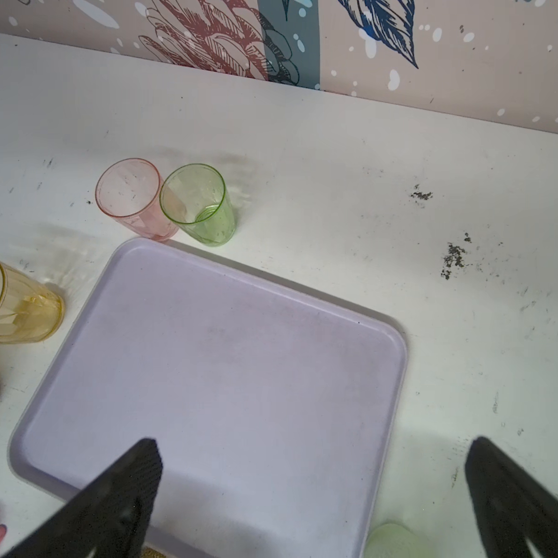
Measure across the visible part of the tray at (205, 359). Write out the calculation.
Real size ≈ 38.5 cm
Edge pixels: (56, 355), (379, 476)
Size in pixels = sqrt((379 - 56)^2 + (476 - 355)^2) = 345 px
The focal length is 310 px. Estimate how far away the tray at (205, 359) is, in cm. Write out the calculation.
Depth = focal length * real size / size in pixels = 310 * 38.5 / 345 = 34.6 cm
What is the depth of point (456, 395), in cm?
34.5
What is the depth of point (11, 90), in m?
0.512
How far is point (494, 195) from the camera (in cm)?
42.1
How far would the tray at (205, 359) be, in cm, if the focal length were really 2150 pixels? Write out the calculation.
Depth = focal length * real size / size in pixels = 2150 * 38.5 / 345 = 239.9 cm
